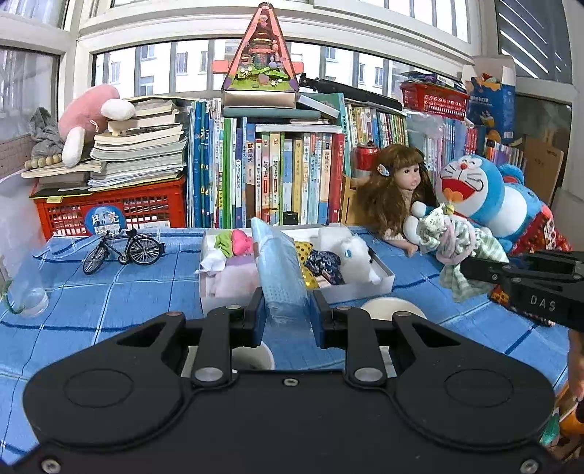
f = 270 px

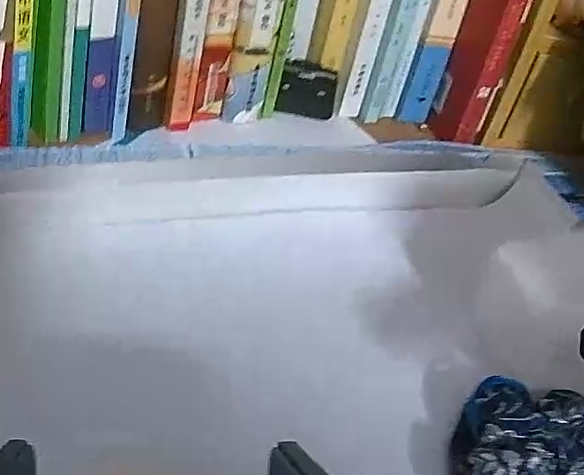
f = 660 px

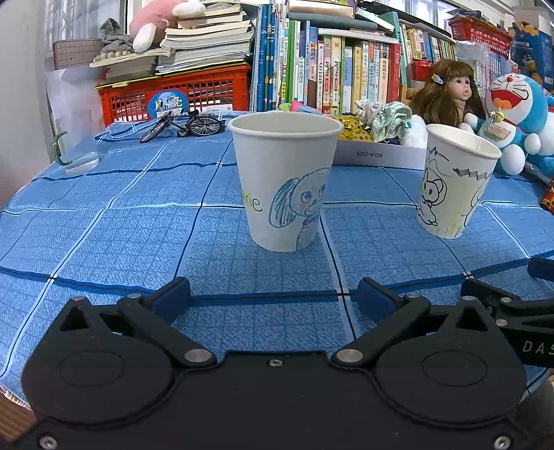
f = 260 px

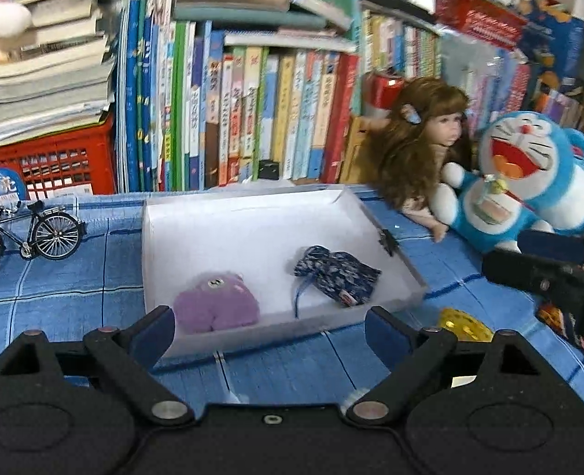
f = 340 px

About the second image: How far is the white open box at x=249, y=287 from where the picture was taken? The camera is 255 mm from the white open box at x=249, y=287.
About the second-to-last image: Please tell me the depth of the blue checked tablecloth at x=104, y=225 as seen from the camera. Depth: 204 mm.
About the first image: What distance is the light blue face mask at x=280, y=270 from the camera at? It's 149 mm away.
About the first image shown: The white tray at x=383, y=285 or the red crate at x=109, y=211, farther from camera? My answer is the red crate.
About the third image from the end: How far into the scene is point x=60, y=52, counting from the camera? Point x=60, y=52 sits about 290 mm away.
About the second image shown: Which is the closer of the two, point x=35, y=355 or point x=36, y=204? The nearer one is point x=35, y=355.
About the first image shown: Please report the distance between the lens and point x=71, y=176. 421 mm.
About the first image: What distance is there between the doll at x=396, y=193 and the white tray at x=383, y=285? Approximately 251 mm.
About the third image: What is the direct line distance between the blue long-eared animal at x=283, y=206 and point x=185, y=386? 128 mm
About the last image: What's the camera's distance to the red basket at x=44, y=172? Close to 367 mm.
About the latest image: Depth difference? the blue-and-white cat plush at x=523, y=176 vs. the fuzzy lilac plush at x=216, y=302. 99 mm more distance.
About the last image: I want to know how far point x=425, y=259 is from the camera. Point x=425, y=259 sits about 457 mm away.
